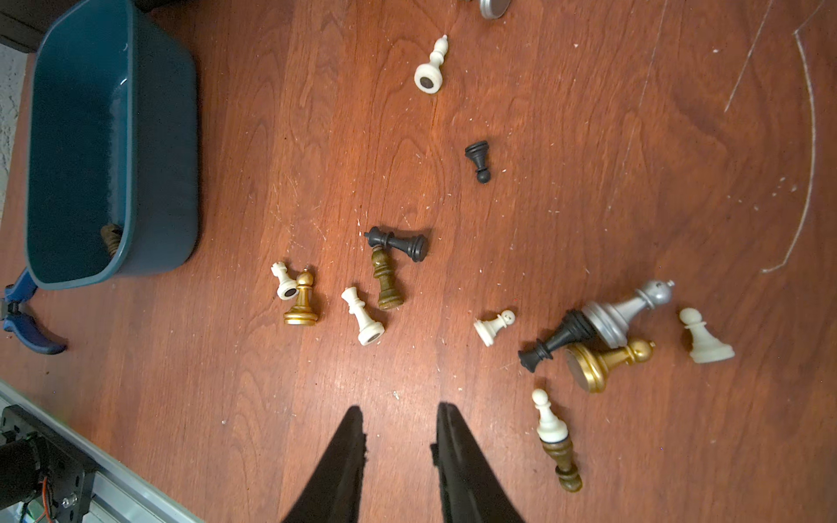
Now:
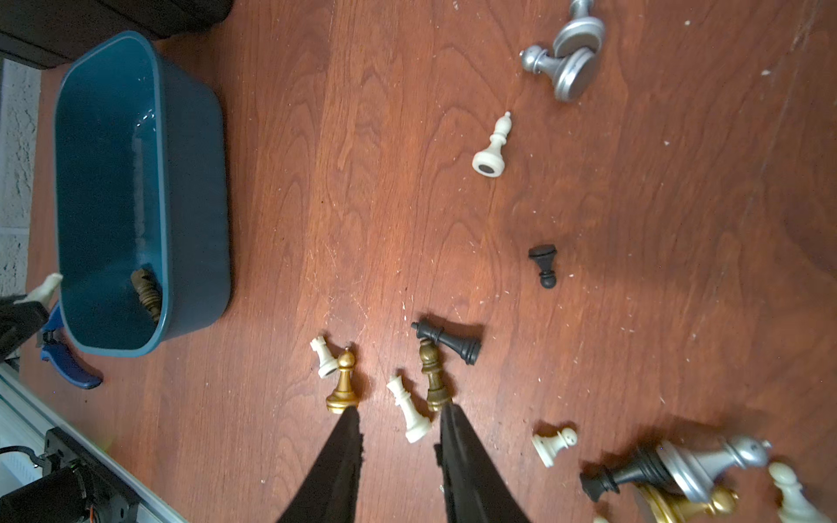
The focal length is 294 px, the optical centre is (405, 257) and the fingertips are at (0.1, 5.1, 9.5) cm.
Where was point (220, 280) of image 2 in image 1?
[187, 221]
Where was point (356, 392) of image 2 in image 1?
[315, 310]
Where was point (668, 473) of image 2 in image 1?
[592, 326]
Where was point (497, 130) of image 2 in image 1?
[435, 49]
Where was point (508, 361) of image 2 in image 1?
[453, 258]
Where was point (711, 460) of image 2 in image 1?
[626, 306]
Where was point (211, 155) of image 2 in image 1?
[182, 102]
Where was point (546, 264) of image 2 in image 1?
[480, 159]
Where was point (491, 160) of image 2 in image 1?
[430, 70]
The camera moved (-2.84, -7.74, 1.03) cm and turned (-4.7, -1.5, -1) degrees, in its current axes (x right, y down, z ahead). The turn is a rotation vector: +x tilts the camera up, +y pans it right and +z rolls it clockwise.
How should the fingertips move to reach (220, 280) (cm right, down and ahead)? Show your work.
Same point in image 1: (187, 221)
Lens distortion: small
Without the rotation = (187, 221) rotated by (4.7, 1.5, 1) degrees = (197, 193)
Parallax in y = 193 - 280 = -87 px
Pixels from centre = 193 - 257 = -64 px
Depth = (focal length * move down - pixels from centre * move ahead) / parallax = (294 * (-7.74) - (-64) * 1.03) / (-87) = (-2275.56 - (-65.92)) / (-87) = -2209.64 / (-87) = 25.4 cm
Right of the camera = (x - centre x) * depth / focal length = (220 - 405) * 25.4 / 294 = -16.0 cm
Down from the camera = (y - centre y) * depth / focal length = (280 - 257) * 25.4 / 294 = 2.0 cm
Offset = (right, down, depth) - fingertips = (-16.0, 2.0, 25.4) - (0.1, 5.1, 9.5) = (-16.1, -3.1, 15.9) cm
Between the fingers? no
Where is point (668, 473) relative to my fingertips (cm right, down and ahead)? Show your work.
Same point in image 1: (592, 326)
Lens distortion: small
Without the rotation = (592, 326) rotated by (4.7, 1.5, 1) degrees = (599, 305)
Parallax in y = 305 - 473 = -168 px
Pixels from centre = 305 - 257 = 48 px
Depth = (focal length * move down - pixels from centre * move ahead) / parallax = (294 * (-7.74) - 48 * 1.03) / (-168) = (-2275.56 - 49.44) / (-168) = -2325 / (-168) = 13.8 cm
Right of the camera ~ 12.4 cm
Down from the camera ~ 9.5 cm
Offset = (right, down, depth) - fingertips = (12.4, 9.5, 13.8) - (0.1, 5.1, 9.5) = (12.3, 4.4, 4.3) cm
Between the fingers? no
